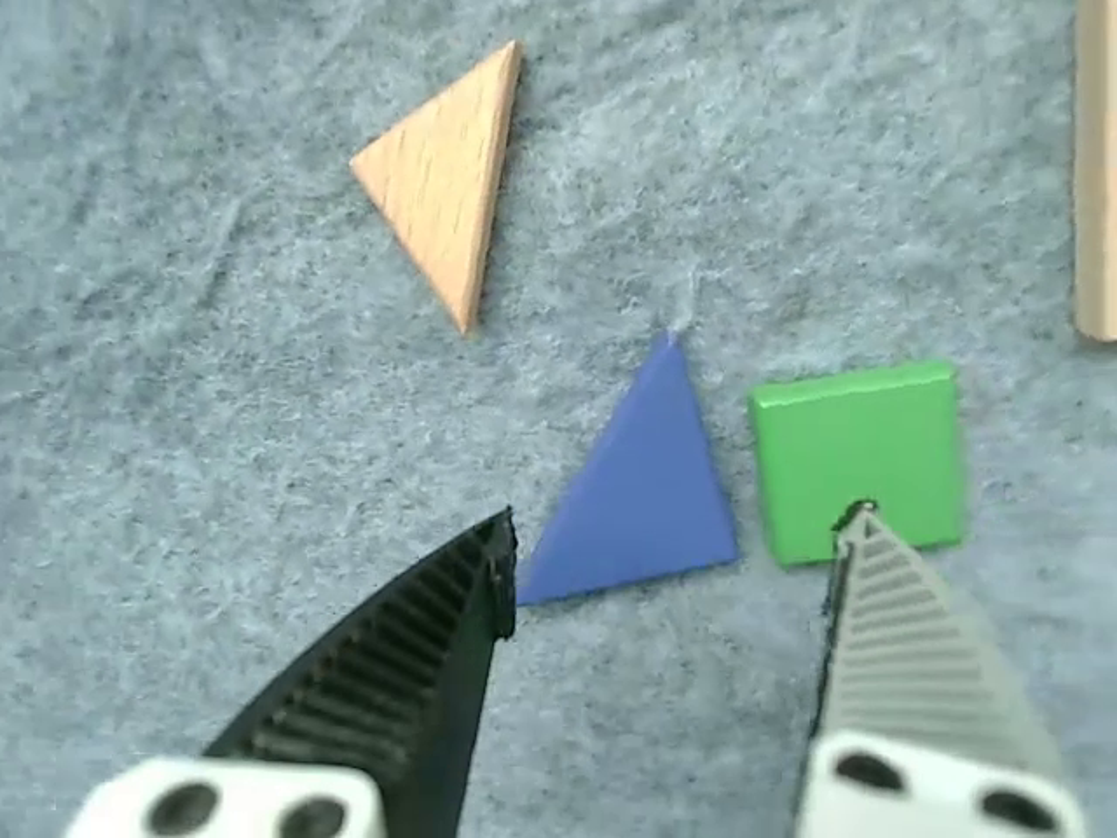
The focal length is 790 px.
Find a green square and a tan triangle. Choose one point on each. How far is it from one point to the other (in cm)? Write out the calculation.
Green square: pixel (870, 435), depth: about 14.1 cm
Tan triangle: pixel (428, 173), depth: about 13.0 cm
Difference across the image: about 8.8 cm
Depth difference = 14.1 - 13.0 = 1.1 cm
Total distance = sqrt(difference across the image^2 + depth difference^2) = sqrt(8.8^2 + 1.1^2) = 8.9 cm
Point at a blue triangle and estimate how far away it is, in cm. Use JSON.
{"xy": [646, 514], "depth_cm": 15.1}
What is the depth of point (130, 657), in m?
0.18
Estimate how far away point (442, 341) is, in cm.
14.8
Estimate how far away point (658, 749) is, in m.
0.17
